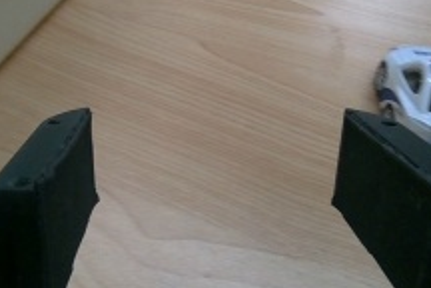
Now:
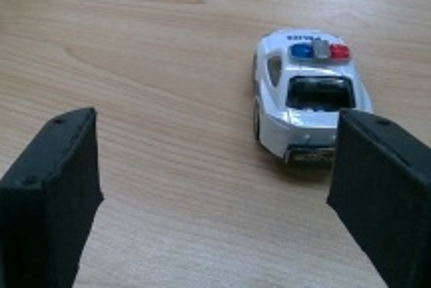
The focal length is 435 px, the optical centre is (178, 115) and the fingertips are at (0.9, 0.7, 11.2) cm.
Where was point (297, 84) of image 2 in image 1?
out of view
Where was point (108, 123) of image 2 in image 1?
[247, 112]
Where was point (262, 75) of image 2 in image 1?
[397, 82]
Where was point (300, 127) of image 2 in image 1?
out of view
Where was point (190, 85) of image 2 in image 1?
[317, 86]
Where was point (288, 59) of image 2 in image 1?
out of view
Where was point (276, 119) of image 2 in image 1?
[419, 121]
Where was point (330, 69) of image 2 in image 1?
out of view
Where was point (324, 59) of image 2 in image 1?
out of view
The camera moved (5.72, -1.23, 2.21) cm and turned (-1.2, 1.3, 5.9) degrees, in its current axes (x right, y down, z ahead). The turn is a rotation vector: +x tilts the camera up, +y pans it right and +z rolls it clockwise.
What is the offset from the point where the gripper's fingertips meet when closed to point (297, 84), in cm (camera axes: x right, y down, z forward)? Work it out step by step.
In image 1: out of view, so can't triangulate
Depth by eye ≈ 15.4 cm
Right of the camera = (x − centre x) × depth ÷ focal length = (297 − 178) × 15.4 ÷ 435 = 4.2 cm
Down from the camera = (y − centre y) × depth ÷ focal length = (84 − 115) × 15.4 ÷ 435 = -1.1 cm
Offset = (right, down, depth) − fingertips = (4.2, -1.1, 15.4) − (0.9, 0.7, 11.2) = (3.3, -1.8, 4.2) cm
Between the fingers? no
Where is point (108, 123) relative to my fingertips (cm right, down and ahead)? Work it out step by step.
In image 1: (247, 112)
Lens distortion: small
Without the rotation = (247, 112) rotated by (1.2, -1.3, -5.9) degrees = (236, 96)
Shift in x = 236 − 108 = 128 px
Pixels from centre = 236 − 178 = 58 px
Depth = (focal length × move right − pixels from centre × move ahead) ÷ shift = (435 × 5.72 − 58 × 2.21) ÷ 128 = (2488.2 − 128.18) ÷ 128 = 2360.02 ÷ 128 = 18.4 cm
Right of the camera = (x − centre x) × depth ÷ focal length = (108 − 178) × 18.4 ÷ 435 = -3.0 cm
Down from the camera = (y − centre y) × depth ÷ focal length = (123 − 115) × 18.4 ÷ 435 = 0.3 cm
Offset = (right, down, depth) − fingertips = (-3.0, 0.3, 18.4) − (0.9, 0.7, 11.2) = (-3.9, -0.4, 7.2) cm
Between the fingers? no
